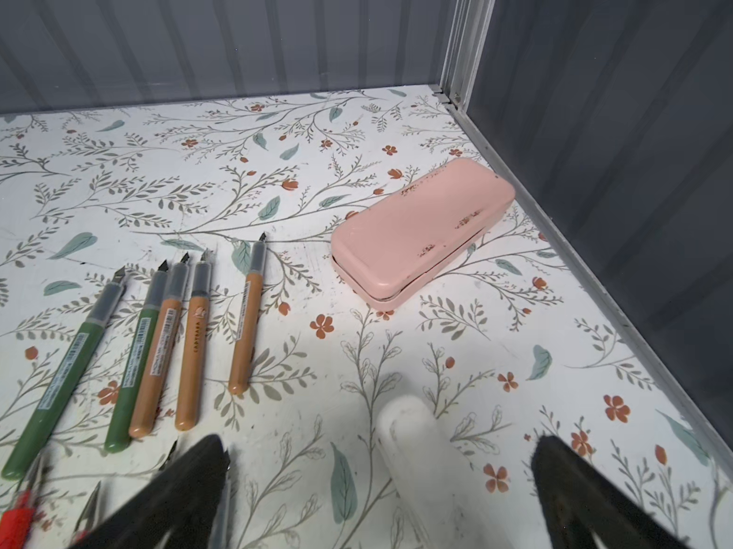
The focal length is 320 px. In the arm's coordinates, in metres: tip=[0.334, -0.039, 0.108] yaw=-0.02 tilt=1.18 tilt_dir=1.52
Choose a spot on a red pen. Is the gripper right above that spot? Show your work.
Red pen: at (13, 543)
Spot straight below the gripper: (373, 502)
Gap right in the image ≈ -0.164 m
Gap up in the image ≈ -0.018 m
Image right, in the arm's axes = (cos(yaw), sin(yaw)) = (cos(-0.02), sin(-0.02)) = (1.000, -0.020)
Image up, in the arm's axes = (-sin(yaw), cos(yaw)) = (0.020, 1.000)
Move = gap right × image right + gap up × image up = -0.164 × (1.000, -0.020) + (-0.018) × (0.020, 1.000) = (-0.164, -0.015) m
Goal = tip + move = (0.334, -0.039) + (-0.164, -0.015) = (0.170, -0.054) m
Length of the move = √((-0.164)² + (-0.015)²) = 0.165 m
Lined up (within 0.02 m)? 0.165 ≥ 0.02, so no
